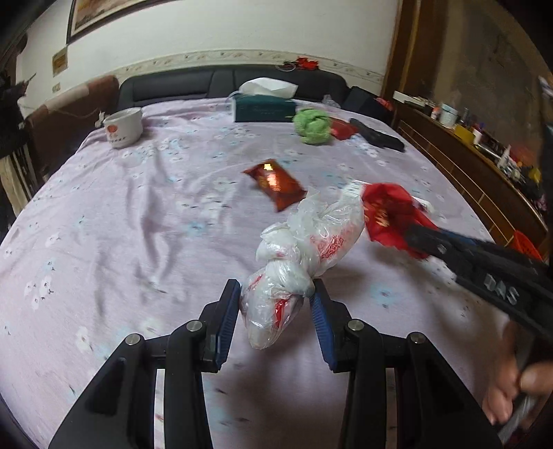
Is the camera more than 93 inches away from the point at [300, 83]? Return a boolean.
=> False
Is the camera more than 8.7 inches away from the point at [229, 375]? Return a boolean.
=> False
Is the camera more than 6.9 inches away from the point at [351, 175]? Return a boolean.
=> True
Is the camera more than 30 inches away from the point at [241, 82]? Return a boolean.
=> True
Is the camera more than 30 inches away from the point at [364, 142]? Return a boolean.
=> False
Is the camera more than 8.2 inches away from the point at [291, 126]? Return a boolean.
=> True
